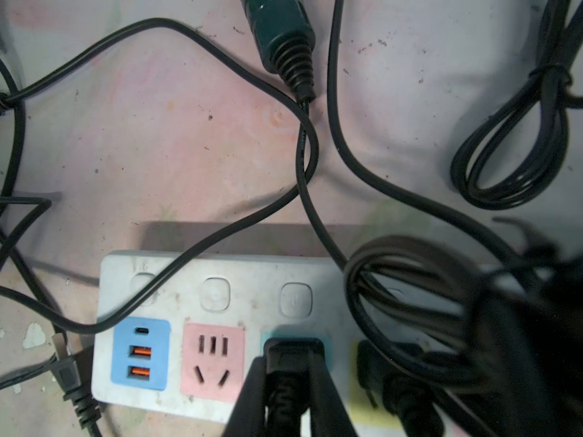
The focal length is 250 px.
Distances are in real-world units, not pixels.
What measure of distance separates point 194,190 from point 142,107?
0.072 metres

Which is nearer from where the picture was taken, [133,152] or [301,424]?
[301,424]

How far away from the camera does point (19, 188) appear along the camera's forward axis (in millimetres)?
184

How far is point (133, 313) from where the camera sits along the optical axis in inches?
5.03

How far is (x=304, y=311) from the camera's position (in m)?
0.116

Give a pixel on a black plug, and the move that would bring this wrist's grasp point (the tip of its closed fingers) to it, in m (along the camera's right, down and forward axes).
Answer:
(294, 350), offset (0.004, -0.004, 0.004)

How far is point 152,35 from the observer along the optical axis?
17.8cm

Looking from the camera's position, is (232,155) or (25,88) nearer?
(232,155)

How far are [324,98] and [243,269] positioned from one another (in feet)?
0.352

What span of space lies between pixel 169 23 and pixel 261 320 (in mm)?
196

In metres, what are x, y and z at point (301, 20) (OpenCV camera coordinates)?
(0.005, -0.098, 0.134)

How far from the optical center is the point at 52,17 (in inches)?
7.66

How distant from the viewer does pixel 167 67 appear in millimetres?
174

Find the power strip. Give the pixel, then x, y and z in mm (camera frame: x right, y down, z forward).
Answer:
[254,272], at (-19, 25, 121)

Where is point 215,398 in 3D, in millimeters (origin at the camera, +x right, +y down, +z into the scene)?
(-38, 83, 118)

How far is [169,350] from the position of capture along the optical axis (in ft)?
0.404

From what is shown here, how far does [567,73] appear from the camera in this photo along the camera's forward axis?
0.116 meters

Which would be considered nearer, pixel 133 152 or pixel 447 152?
pixel 447 152

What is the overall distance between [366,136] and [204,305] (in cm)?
12.6
